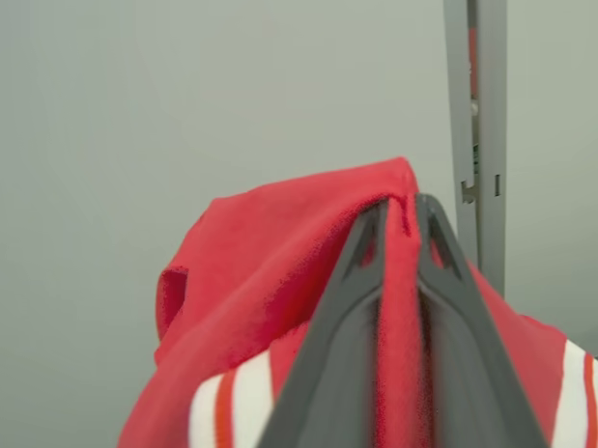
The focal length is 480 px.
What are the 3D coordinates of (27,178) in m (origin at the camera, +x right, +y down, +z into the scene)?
(-0.299, -0.053, 0.577)

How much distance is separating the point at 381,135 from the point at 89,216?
0.36 m

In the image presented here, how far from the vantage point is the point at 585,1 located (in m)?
0.52

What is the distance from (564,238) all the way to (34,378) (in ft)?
2.56

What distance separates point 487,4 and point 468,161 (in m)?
0.20

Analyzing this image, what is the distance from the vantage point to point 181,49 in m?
0.52

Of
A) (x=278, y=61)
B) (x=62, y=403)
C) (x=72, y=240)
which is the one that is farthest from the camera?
(x=62, y=403)

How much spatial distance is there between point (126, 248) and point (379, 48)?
15.45 inches

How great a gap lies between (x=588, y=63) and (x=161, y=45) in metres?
0.53

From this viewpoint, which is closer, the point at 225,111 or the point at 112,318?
the point at 225,111

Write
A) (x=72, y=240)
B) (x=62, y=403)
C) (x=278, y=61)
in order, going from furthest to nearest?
(x=62, y=403)
(x=72, y=240)
(x=278, y=61)

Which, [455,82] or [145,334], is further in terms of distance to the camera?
[145,334]

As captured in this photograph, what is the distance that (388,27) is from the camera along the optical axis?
1.720 feet

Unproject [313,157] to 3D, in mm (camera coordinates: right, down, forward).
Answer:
(19, -83, 588)

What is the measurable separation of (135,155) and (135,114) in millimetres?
49

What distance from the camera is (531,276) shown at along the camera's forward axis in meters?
0.71

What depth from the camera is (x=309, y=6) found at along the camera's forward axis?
0.51 m

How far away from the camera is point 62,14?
0.50 m

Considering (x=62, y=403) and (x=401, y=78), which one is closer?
(x=401, y=78)

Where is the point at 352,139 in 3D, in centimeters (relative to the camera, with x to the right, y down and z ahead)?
(6.7, -10.6, 58.1)

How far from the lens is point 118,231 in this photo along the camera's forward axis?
0.61m

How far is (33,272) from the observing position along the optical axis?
63.0 cm

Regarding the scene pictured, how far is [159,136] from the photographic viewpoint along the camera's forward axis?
22.22 inches
